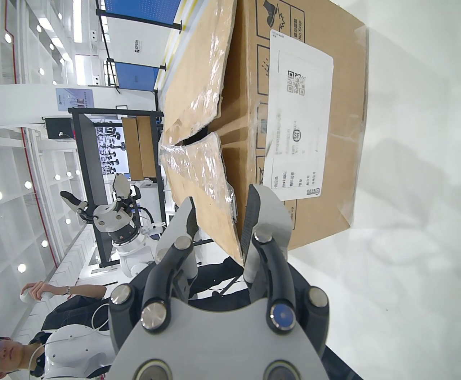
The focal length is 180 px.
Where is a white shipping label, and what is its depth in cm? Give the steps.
Position in the image: (299, 115)
Edges: (294, 199), (302, 42)
Apparent size = √((302 − 294)² + (199 − 42)²) = 157 px
Real size ≈ 13.0 cm
Depth = focal length × real size ÷ apparent size = 180 × 13.0 ÷ 157 = 14.9 cm
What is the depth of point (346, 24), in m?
0.151
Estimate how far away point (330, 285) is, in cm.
26.6
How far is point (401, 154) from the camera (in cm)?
16.8
